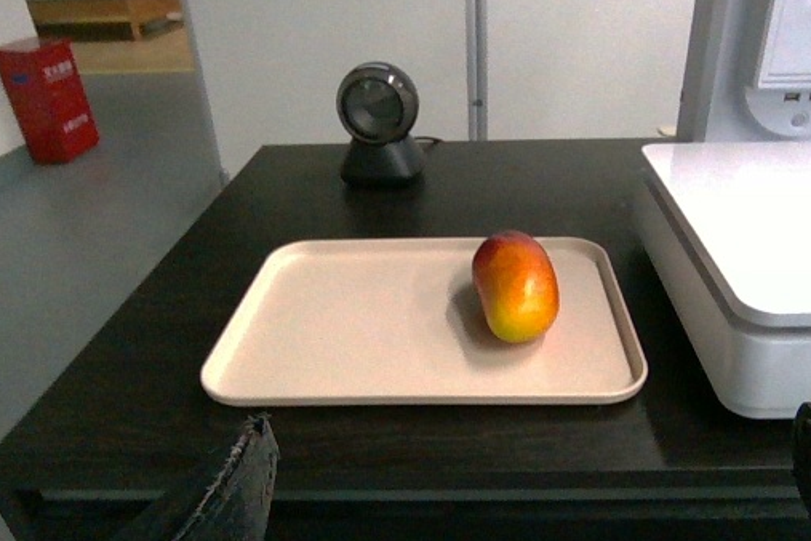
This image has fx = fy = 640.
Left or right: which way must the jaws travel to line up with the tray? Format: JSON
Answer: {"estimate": "left"}
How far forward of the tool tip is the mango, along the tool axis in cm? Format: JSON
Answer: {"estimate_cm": 31.4}
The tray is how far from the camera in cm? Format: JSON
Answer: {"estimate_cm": 49.4}
